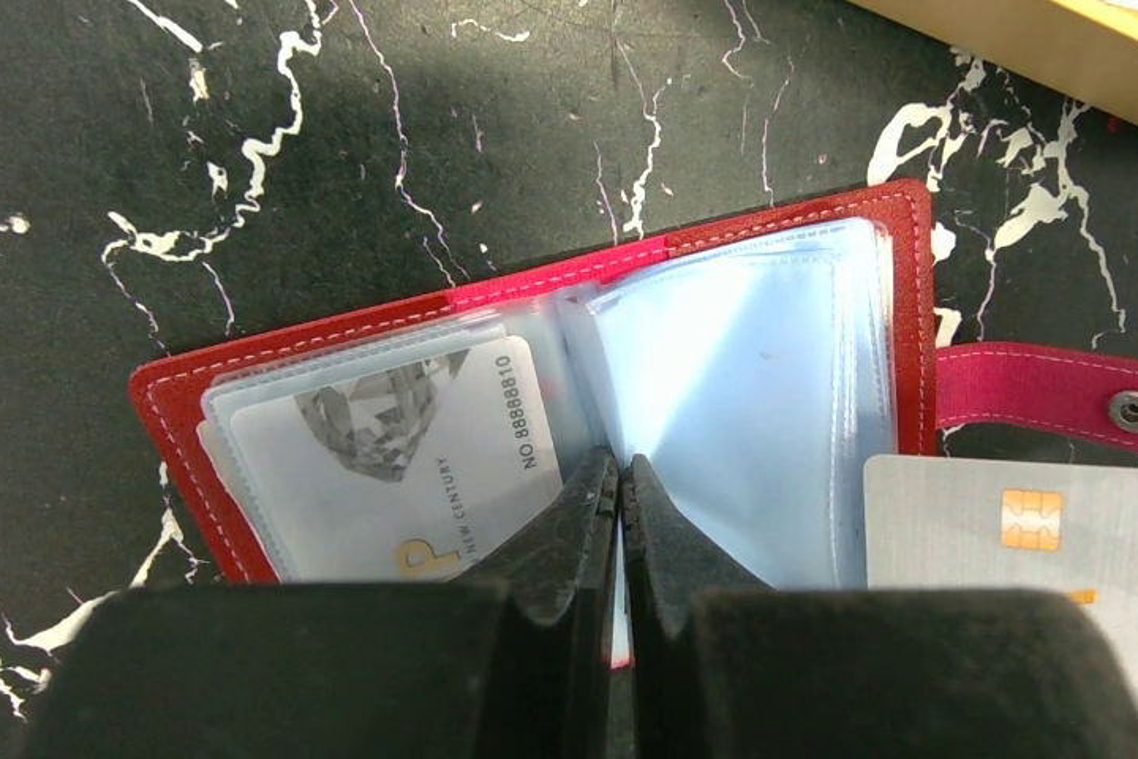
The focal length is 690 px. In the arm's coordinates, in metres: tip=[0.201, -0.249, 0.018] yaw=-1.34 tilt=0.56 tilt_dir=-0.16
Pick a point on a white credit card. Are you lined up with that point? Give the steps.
White credit card: at (1111, 536)
Where the gripper would land: (612, 459)
Offset right in the image ~ 0.067 m
Offset up in the image ~ 0.010 m (measured parallel to the ground, though from here the point appears below the landing spot)
Image right, in the arm's axes = (cos(yaw), sin(yaw)) = (cos(-1.34), sin(-1.34)) = (0.229, -0.973)
Image up, in the arm's axes = (-sin(yaw), cos(yaw)) = (0.973, 0.229)
Move = offset right * image right + offset up * image up = 0.067 * (0.229, -0.973) + 0.010 * (0.973, 0.229) = (0.025, -0.063) m
Goal = tip + move = (0.201, -0.249) + (0.025, -0.063) = (0.226, -0.312) m
Distance to move = sqrt(0.025**2 + (-0.063)**2) = 0.068 m
Lined up (within 0.02 m)? 0.068 >= 0.02, so no
